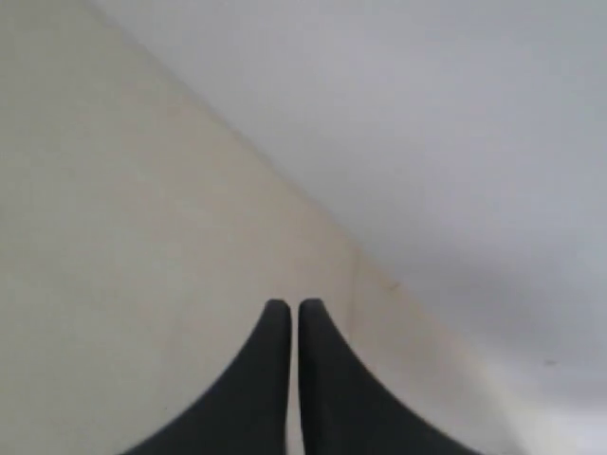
[INFO] depth at the spot at pixel (381,54) (mm): 404
[INFO] true distance the spot at pixel (358,262) to the spot at pixel (119,243) (mm): 373
[INFO] nearest to cam (the spot at pixel (358,262)|the spot at pixel (309,319)): spot at pixel (309,319)
[INFO] range to the spot at pixel (45,149) (mm): 341
[INFO] depth order the spot at pixel (119,243) vs the spot at pixel (410,81) - farther: spot at pixel (410,81)
[INFO] the spot at pixel (395,365) depth estimate (mm): 666
